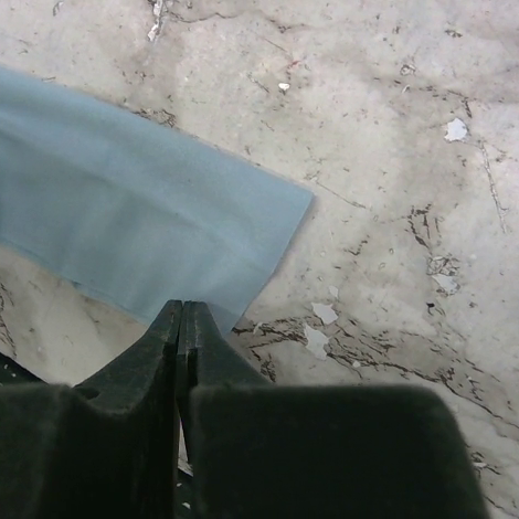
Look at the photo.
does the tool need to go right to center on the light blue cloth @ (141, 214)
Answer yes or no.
no
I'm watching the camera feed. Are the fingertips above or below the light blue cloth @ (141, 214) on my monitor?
below
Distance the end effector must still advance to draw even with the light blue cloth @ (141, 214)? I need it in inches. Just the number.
1.1
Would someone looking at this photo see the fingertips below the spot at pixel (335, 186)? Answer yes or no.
yes
